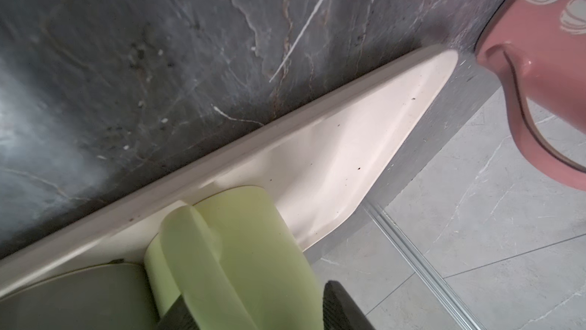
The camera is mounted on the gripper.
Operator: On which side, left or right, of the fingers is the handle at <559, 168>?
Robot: right
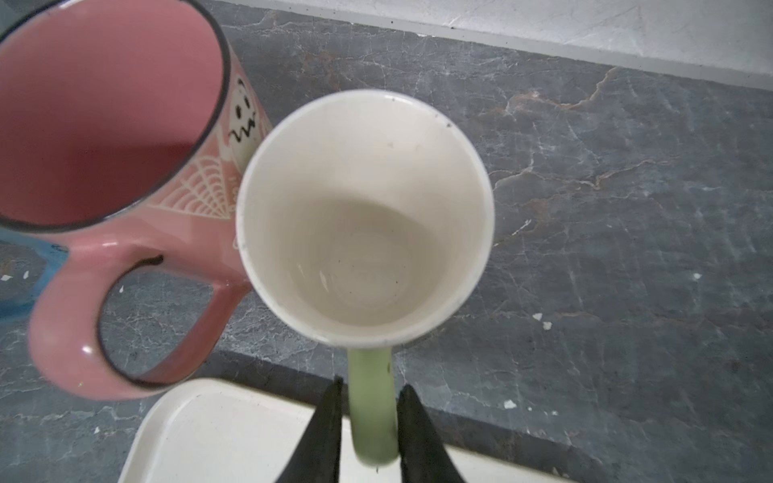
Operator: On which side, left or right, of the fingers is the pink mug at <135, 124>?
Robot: left
